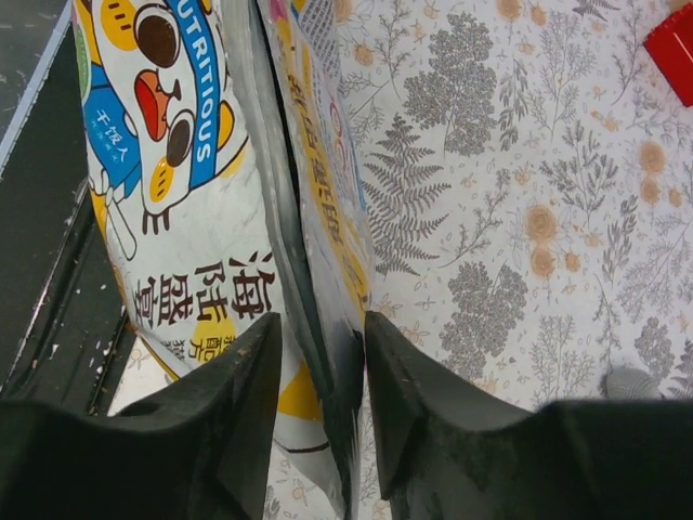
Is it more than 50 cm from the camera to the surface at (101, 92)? No.
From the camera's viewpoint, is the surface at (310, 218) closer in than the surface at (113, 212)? Yes.
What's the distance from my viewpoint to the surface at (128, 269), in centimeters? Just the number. 23.4
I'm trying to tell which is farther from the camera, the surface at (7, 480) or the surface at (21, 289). surface at (21, 289)
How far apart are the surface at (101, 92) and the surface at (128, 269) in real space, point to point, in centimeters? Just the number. 9.2
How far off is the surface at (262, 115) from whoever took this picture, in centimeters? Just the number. 12.9
